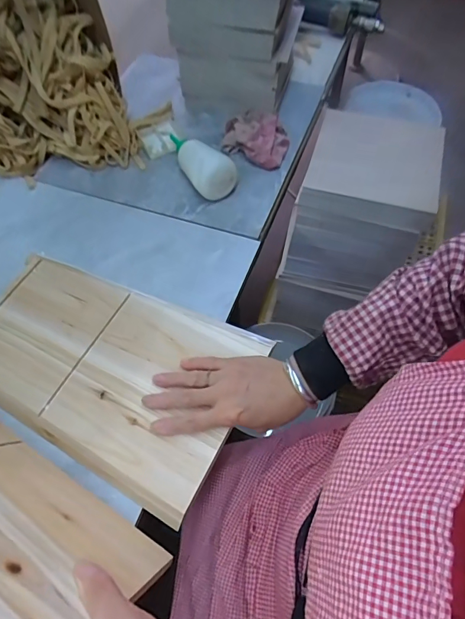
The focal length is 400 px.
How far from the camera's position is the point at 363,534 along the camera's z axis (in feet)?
0.682

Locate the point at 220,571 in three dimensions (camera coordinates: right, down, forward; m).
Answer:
(-0.015, 0.316, 0.467)

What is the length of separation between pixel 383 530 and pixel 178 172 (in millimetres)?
595

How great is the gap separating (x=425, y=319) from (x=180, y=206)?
0.411 m

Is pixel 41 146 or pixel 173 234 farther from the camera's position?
pixel 41 146

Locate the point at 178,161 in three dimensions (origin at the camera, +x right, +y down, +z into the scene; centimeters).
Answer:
(-8.8, -24.0, 66.7)

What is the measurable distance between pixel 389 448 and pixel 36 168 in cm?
71.8

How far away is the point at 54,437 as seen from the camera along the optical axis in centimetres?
45.0

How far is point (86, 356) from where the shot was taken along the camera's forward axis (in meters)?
0.488

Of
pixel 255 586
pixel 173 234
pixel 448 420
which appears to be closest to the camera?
pixel 448 420

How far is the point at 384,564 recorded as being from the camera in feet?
0.621

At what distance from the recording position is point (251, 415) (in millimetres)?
415

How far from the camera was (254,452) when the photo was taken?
553mm

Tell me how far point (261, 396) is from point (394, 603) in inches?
9.71

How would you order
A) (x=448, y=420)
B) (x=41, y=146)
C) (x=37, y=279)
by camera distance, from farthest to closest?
(x=41, y=146) > (x=37, y=279) > (x=448, y=420)

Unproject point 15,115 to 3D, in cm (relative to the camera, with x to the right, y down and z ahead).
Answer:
(-36.0, -32.1, 68.7)

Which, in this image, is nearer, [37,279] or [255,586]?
[255,586]

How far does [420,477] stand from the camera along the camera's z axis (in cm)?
20.0

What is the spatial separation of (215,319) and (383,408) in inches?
11.40

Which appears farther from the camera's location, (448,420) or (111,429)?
(111,429)

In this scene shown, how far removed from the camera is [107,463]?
0.425 metres

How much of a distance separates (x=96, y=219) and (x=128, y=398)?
0.309 metres

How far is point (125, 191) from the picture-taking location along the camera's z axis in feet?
2.159
